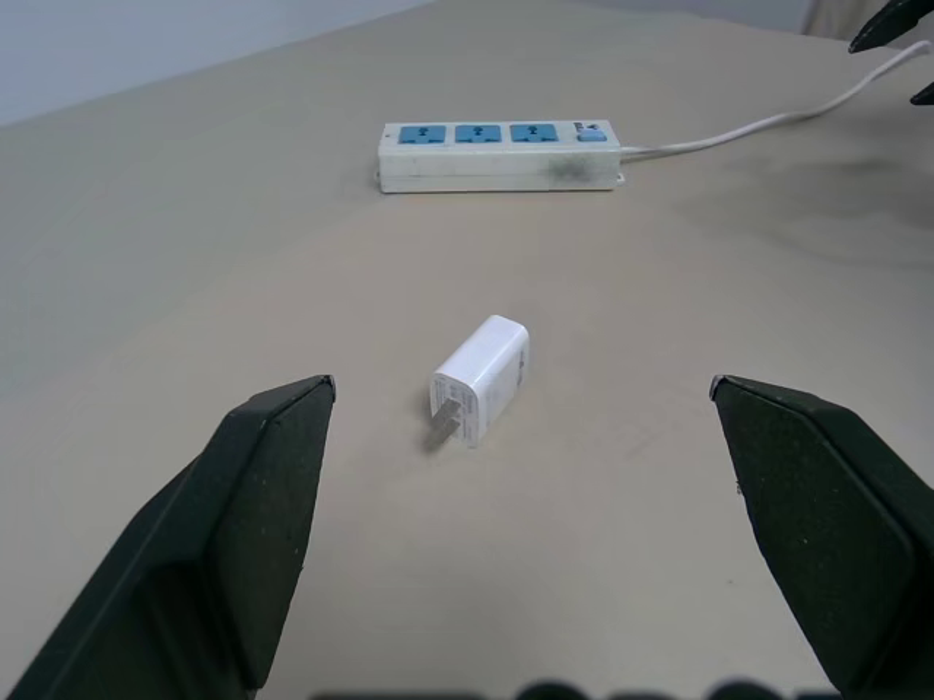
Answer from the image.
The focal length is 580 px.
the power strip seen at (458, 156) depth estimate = 39.6 centimetres.
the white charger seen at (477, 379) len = 6.5 centimetres.
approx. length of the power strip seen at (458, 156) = 16.7 centimetres.
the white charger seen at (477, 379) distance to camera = 22.4 centimetres.
